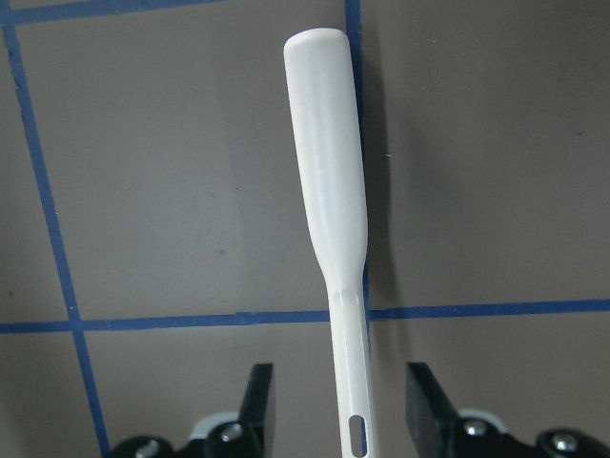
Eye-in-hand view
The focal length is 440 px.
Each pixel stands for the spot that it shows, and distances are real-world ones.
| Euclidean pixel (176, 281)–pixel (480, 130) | 10.0 in. |
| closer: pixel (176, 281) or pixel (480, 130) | Pixel (480, 130). |
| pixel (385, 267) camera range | 13.2 in. |
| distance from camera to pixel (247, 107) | 12.2 in. |
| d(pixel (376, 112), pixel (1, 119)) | 10.8 in. |
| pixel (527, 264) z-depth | 12.9 in. |
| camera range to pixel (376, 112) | 12.0 in. |
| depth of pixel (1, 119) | 12.8 in. |
